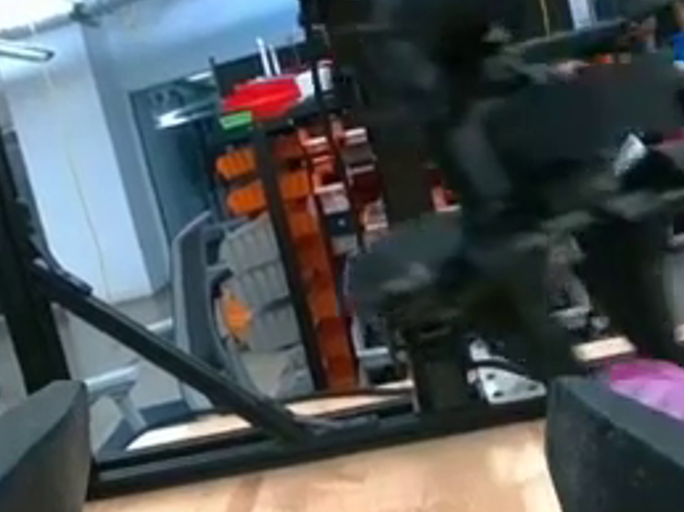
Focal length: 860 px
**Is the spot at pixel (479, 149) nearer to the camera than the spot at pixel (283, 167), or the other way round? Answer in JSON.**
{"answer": "spot at pixel (479, 149)"}

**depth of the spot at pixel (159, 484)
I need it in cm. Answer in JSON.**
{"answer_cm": 79.1}

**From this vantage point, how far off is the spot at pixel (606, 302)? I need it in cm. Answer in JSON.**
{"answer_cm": 40.1}

